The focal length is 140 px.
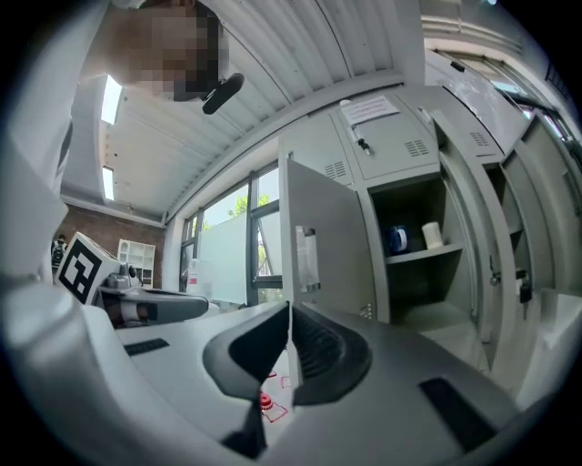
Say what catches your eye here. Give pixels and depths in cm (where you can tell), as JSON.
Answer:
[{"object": "white cup", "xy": [431, 234]}, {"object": "open door", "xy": [318, 245], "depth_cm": 24.0}]

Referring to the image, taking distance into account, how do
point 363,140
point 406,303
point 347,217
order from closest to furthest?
point 347,217 < point 363,140 < point 406,303

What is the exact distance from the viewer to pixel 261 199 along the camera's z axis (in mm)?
1742

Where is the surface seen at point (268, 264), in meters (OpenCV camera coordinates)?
(-0.276, 0.348, 1.506)

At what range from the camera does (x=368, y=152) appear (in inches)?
15.39

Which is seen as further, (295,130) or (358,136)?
(295,130)

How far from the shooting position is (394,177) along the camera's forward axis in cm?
33.9

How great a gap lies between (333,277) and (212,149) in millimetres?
2317

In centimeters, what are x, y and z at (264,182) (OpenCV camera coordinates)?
(-39.8, -69.9, 179.3)

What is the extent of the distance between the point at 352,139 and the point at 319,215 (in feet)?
1.290

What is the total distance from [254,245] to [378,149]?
1.474m

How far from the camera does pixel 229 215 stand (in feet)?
6.824

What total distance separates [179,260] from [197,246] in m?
1.001

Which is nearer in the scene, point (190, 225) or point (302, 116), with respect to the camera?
point (302, 116)

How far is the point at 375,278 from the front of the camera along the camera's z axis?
12.58 inches

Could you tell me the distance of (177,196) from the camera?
2505mm

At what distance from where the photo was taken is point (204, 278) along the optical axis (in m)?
1.156

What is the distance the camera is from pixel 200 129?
1.320 m
